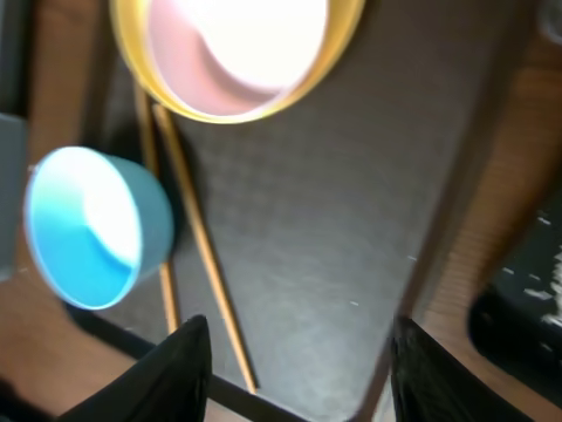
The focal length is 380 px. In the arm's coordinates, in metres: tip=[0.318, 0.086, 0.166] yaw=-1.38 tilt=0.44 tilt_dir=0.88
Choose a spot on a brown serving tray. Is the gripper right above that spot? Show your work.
Brown serving tray: at (370, 201)
Spot straight below the gripper: (371, 237)
Gap right in the image ≈ 0.000 m
Gap up in the image ≈ 0.025 m
Image right, in the arm's axes = (cos(yaw), sin(yaw)) = (cos(-1.38), sin(-1.38)) = (0.190, -0.982)
Image up, in the arm's axes = (-sin(yaw), cos(yaw)) = (0.982, 0.190)
Move = gap right * image right + gap up * image up = 0.000 * (0.190, -0.982) + 0.025 * (0.982, 0.190) = (0.025, 0.005) m
Goal = tip + move = (0.318, 0.086) + (0.025, 0.005) = (0.343, 0.091) m
Distance to move = sqrt(0.025^2 + 0.005^2) = 0.025 m
Lined up (within 0.02 m)? 0.025 >= 0.02, so no
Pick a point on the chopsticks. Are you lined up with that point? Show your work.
Chopsticks: at (200, 239)
Spot straight below the gripper: (371, 237)
Gap right in the image ≈ -0.132 m
Gap up in the image ≈ -0.009 m
Image right, in the arm's axes = (cos(yaw), sin(yaw)) = (cos(-1.38), sin(-1.38)) = (0.190, -0.982)
Image up, in the arm's axes = (-sin(yaw), cos(yaw)) = (0.982, 0.190)
Move = gap right * image right + gap up * image up = -0.132 * (0.190, -0.982) + (-0.009) * (0.982, 0.190) = (-0.034, 0.128) m
Goal = tip + move = (0.318, 0.086) + (-0.034, 0.128) = (0.284, 0.214) m
Distance to move = sqrt((-0.034)^2 + 0.128^2) = 0.132 m
Lined up (within 0.02 m)? 0.132 >= 0.02, so no
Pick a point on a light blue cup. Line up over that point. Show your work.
Light blue cup: at (89, 229)
Spot straight below the gripper: (371, 237)
Gap right in the image ≈ -0.246 m
Gap up in the image ≈ -0.007 m, after correcting for the viewing angle (in raw pixels, the point is above the landing spot)
Image right, in the arm's axes = (cos(yaw), sin(yaw)) = (cos(-1.38), sin(-1.38)) = (0.190, -0.982)
Image up, in the arm's axes = (-sin(yaw), cos(yaw)) = (0.982, 0.190)
Move = gap right * image right + gap up * image up = -0.246 * (0.190, -0.982) + (-0.007) * (0.982, 0.190) = (-0.054, 0.240) m
Goal = tip + move = (0.318, 0.086) + (-0.054, 0.240) = (0.264, 0.326) m
Distance to move = sqrt((-0.054)^2 + 0.240^2) = 0.246 m
Lined up already (within 0.02 m)? 0.246 >= 0.02, so no
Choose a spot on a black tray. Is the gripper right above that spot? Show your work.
Black tray: at (522, 328)
Spot straight below the gripper: (371, 237)
Gap right in the image ≈ 0.097 m
Gap up in the image ≈ -0.054 m
Image right, in the arm's axes = (cos(yaw), sin(yaw)) = (cos(-1.38), sin(-1.38)) = (0.190, -0.982)
Image up, in the arm's axes = (-sin(yaw), cos(yaw)) = (0.982, 0.190)
Move = gap right * image right + gap up * image up = 0.097 * (0.190, -0.982) + (-0.054) * (0.982, 0.190) = (-0.035, -0.106) m
Goal = tip + move = (0.318, 0.086) + (-0.035, -0.106) = (0.283, -0.020) m
Distance to move = sqrt((-0.035)^2 + (-0.106)^2) = 0.112 m
Lined up (within 0.02 m)? 0.112 >= 0.02, so no
